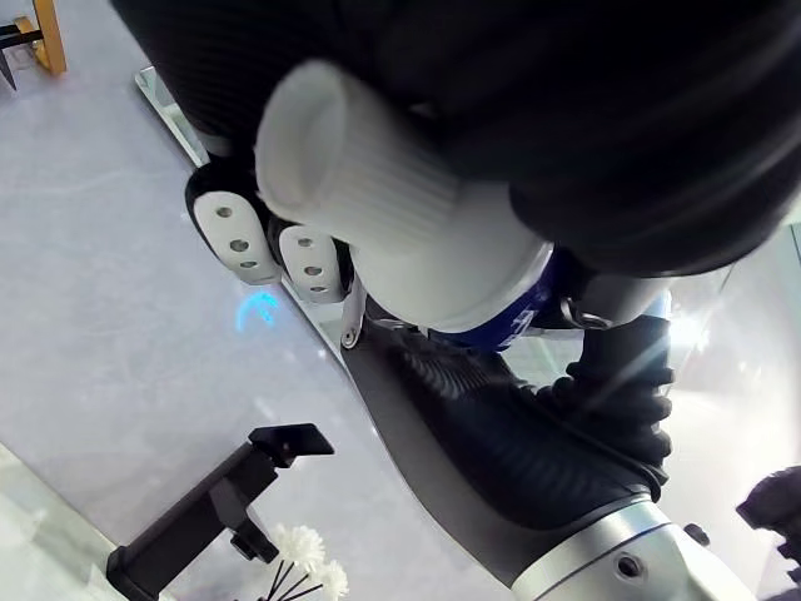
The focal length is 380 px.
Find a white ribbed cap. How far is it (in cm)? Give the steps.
Pixel: (343, 169)
Edges: (264, 116), (446, 223)
Span in pixels = √((446 − 264)² + (223 − 116)²) = 211 px
Real span ≈ 3.5 cm
Depth = focal length × real span ÷ span in pixels = 380 × 3.5 ÷ 211 = 6.3 cm
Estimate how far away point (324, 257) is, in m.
0.101
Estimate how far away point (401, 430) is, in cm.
12.2
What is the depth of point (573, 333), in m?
0.112
